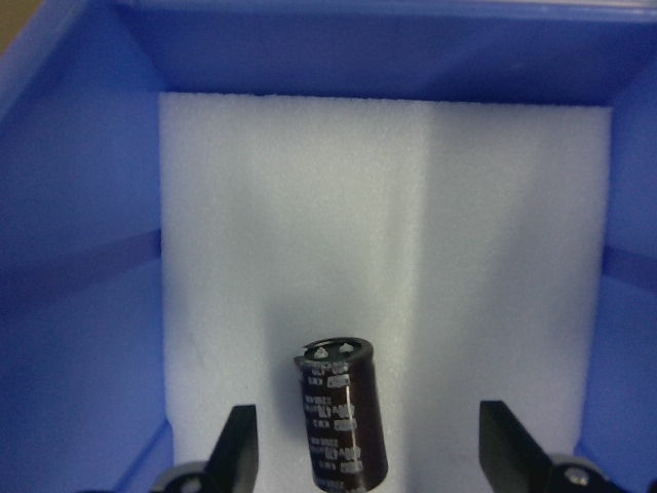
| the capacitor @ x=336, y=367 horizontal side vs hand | left |
